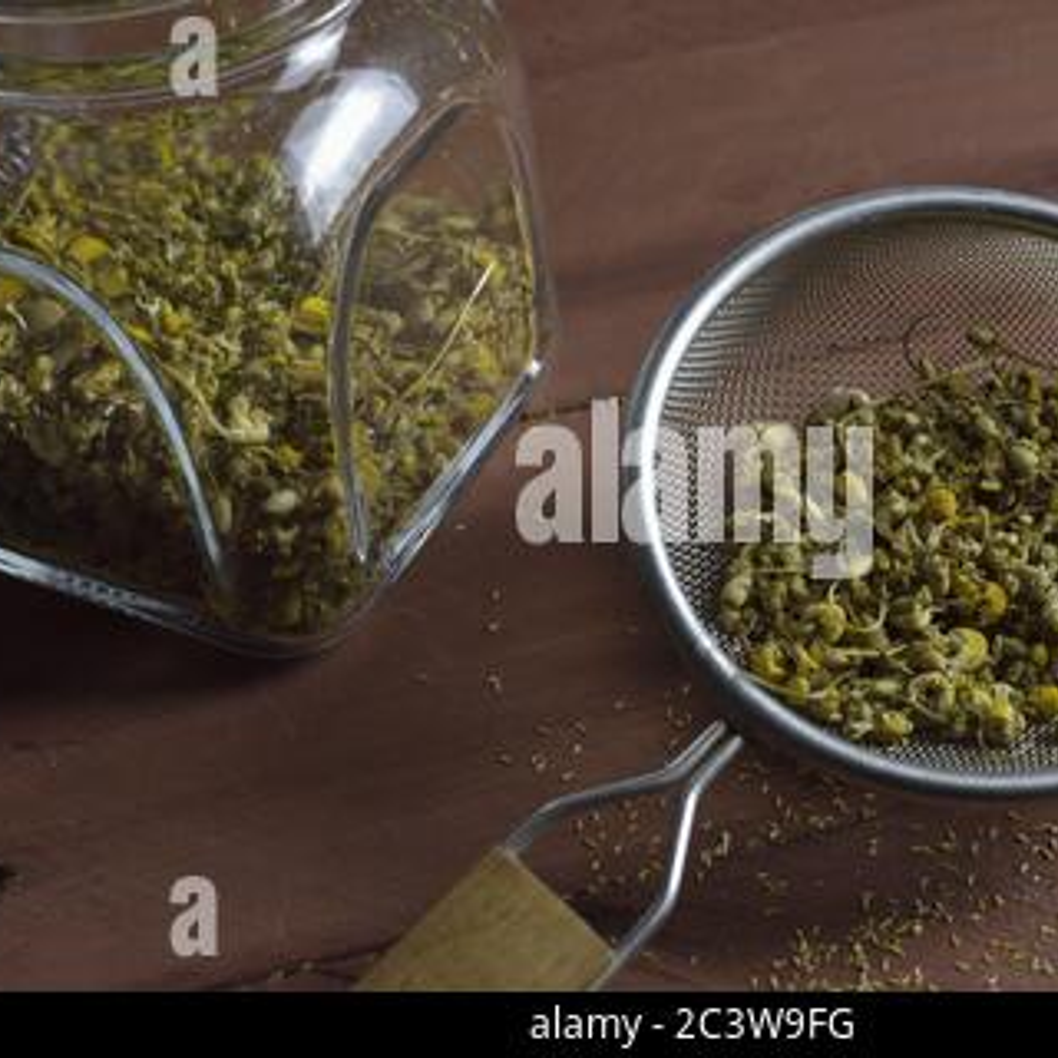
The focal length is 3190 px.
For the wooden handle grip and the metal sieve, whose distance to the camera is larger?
The metal sieve, I'd say.

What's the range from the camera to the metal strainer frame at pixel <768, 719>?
Roughly 0.488 metres.

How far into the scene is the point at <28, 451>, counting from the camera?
0.490 metres.

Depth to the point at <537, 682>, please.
It's 0.523 metres away.

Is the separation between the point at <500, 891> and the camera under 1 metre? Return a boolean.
true

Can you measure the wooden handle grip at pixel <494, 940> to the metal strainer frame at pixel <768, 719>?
Roughly 0.054 metres in a straight line.

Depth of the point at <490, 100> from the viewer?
It's about 0.519 metres away.

